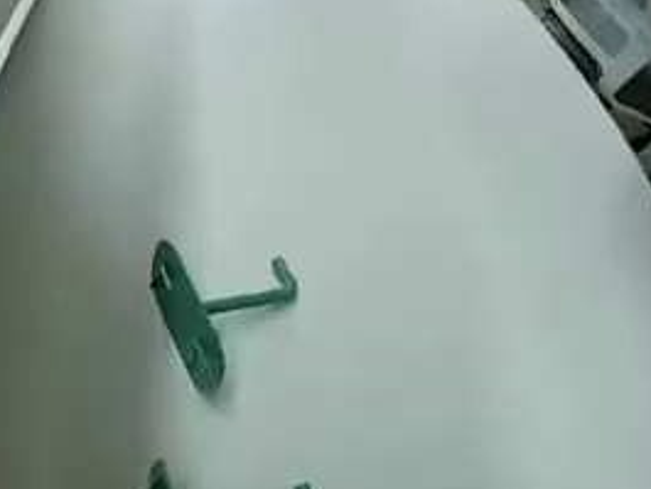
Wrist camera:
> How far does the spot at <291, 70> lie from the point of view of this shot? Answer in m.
0.238
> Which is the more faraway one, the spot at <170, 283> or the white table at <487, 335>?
white table at <487, 335>
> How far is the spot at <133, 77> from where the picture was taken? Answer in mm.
214
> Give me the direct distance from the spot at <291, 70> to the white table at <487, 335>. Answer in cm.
14.6
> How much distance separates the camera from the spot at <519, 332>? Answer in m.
0.178
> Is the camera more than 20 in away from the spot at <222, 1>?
No
